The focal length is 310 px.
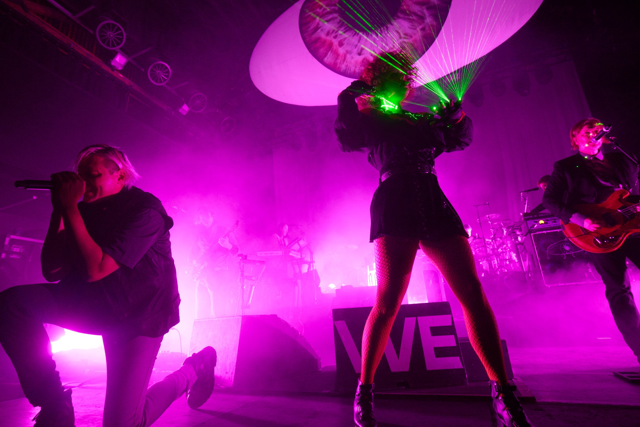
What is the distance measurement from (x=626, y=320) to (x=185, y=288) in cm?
832

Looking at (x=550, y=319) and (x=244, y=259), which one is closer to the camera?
(x=550, y=319)

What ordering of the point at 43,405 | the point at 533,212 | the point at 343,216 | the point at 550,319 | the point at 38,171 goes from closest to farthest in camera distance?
the point at 43,405 < the point at 550,319 < the point at 533,212 < the point at 38,171 < the point at 343,216

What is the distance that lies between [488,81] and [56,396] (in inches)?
435

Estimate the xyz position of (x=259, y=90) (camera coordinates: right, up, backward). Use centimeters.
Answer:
(-150, 304, -751)

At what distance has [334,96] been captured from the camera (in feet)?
21.0

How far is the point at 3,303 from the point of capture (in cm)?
150

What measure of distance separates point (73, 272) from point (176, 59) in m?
6.89

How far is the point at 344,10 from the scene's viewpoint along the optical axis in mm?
4758

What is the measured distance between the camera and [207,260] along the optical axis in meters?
6.88

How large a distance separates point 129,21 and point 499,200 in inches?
388

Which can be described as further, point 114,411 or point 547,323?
point 547,323

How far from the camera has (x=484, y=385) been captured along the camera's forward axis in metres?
2.31

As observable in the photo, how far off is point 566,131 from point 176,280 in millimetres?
10193

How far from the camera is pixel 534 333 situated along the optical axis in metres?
4.61

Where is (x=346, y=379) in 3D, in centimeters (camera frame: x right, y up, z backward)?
(19, -125, -240)

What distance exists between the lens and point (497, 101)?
30.7 ft

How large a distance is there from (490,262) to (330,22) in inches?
253

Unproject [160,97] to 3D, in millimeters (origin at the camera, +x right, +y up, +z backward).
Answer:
(-4108, 2976, -7716)

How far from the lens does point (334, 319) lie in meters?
2.54

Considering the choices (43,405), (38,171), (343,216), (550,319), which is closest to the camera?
(43,405)

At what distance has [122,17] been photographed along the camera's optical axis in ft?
18.3
